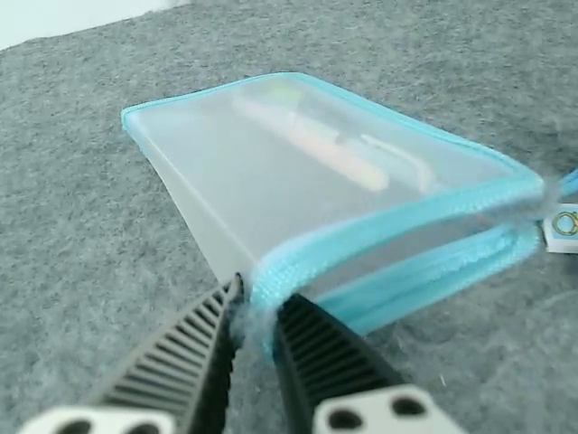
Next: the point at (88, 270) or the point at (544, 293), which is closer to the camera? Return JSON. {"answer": "point at (544, 293)"}
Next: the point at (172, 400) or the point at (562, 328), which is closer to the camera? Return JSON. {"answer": "point at (172, 400)"}
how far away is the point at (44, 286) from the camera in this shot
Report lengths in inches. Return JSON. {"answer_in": 8.5}
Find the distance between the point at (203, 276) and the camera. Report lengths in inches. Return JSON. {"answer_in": 8.4}
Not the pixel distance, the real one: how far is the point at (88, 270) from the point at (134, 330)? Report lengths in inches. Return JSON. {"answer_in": 1.9}
